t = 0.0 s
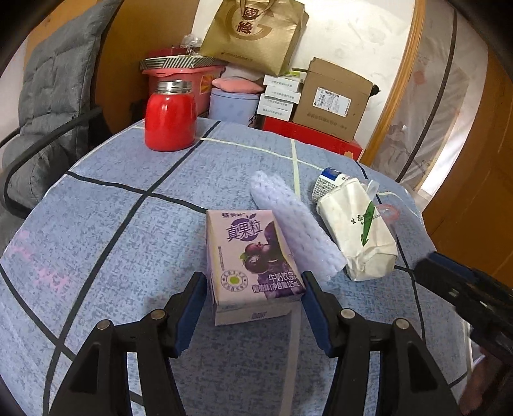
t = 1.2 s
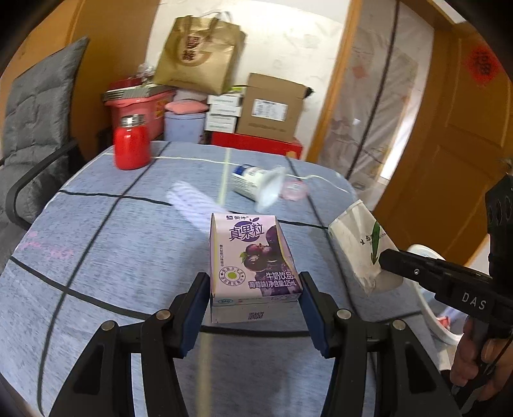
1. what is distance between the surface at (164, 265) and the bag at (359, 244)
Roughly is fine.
20 cm.
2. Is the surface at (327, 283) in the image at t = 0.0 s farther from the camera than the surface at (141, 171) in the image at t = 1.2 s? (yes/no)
No.
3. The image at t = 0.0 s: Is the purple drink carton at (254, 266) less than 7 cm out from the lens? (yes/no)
No.
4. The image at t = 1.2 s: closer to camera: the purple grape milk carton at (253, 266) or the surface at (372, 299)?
The purple grape milk carton at (253, 266).
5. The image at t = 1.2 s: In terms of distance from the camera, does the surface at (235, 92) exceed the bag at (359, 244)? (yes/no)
Yes.
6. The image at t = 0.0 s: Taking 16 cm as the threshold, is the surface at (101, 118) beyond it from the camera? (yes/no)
Yes.
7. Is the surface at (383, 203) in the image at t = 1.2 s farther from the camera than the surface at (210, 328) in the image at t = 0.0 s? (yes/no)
Yes.
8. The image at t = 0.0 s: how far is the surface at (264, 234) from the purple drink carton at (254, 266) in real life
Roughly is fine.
3 cm.
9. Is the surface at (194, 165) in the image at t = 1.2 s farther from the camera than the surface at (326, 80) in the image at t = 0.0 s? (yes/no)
No.
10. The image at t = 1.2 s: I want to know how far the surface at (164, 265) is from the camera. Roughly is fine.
19 cm.
